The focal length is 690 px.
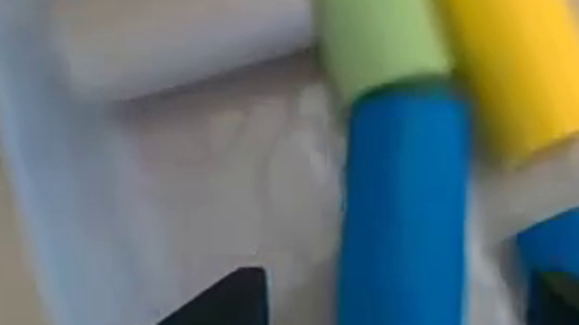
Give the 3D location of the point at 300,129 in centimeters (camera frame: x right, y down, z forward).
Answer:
(0.3, -0.9, 19.3)

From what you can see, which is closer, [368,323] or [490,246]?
[368,323]

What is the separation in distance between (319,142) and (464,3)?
2.08 inches

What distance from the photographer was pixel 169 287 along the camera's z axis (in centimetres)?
18.7

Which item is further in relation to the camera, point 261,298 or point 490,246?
point 490,246

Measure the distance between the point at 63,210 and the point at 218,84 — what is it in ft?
0.179

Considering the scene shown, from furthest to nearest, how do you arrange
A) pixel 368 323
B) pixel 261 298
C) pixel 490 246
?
pixel 490 246, pixel 368 323, pixel 261 298

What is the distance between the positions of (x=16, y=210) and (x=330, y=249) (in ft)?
0.282

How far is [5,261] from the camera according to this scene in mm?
191

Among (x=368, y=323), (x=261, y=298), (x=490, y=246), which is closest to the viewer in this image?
(x=261, y=298)

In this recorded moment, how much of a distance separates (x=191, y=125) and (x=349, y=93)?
0.048 m

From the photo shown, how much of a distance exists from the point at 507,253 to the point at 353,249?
1.96 inches

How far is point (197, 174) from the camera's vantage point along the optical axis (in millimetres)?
193

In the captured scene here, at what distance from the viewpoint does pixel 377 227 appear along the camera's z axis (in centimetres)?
15.7

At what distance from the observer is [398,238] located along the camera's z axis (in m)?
0.154

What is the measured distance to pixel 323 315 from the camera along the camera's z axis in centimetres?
18.2

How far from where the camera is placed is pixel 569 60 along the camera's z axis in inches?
6.30

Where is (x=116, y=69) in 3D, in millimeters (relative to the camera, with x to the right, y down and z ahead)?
(-41, -22, 169)

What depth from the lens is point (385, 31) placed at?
164mm

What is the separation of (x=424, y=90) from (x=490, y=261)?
53 millimetres

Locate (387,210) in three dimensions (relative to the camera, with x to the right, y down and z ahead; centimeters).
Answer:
(2.2, 1.1, 15.7)

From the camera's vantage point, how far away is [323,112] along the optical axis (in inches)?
7.63
